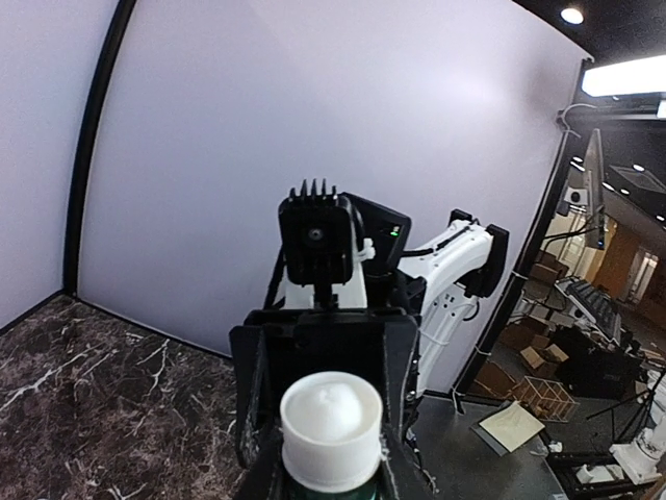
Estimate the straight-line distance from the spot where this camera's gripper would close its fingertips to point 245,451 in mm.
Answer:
88

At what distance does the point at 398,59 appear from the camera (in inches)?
24.29

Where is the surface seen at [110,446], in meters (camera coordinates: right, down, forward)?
(-0.312, 0.284, 0.404)

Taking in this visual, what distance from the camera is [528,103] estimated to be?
630 mm

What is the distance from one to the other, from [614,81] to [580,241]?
0.333 m

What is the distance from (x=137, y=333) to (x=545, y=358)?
337.2 centimetres

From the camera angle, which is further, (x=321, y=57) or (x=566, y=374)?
(x=566, y=374)

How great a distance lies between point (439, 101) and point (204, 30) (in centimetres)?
49.5

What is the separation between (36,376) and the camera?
1.457 feet

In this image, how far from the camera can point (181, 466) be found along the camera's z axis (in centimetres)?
8.1

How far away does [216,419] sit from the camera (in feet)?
1.800

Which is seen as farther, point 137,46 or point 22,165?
point 137,46

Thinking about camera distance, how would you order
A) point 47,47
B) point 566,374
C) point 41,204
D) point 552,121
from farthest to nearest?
1. point 566,374
2. point 552,121
3. point 41,204
4. point 47,47

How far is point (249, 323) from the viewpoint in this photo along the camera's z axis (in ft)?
0.718

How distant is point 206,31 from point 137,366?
0.669 m

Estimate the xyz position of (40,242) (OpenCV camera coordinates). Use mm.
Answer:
(-612, -20, 600)

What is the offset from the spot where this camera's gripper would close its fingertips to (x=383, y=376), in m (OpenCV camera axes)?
(0.027, 0.008, 0.077)

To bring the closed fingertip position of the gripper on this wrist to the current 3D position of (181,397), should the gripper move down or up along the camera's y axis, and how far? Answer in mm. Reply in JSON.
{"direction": "down", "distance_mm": 204}

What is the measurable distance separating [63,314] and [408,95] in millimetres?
848

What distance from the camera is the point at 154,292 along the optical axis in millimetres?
759

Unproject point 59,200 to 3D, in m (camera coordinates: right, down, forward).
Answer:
(-0.586, -0.113, 0.637)

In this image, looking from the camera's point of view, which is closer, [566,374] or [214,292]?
[214,292]

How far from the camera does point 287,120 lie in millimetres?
655

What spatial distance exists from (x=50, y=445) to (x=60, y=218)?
51.5cm

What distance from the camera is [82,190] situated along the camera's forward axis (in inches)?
26.90

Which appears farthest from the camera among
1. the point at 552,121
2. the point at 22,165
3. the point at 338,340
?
the point at 552,121

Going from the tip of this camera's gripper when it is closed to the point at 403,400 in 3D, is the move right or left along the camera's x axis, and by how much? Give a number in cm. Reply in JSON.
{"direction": "right", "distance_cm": 3.5}
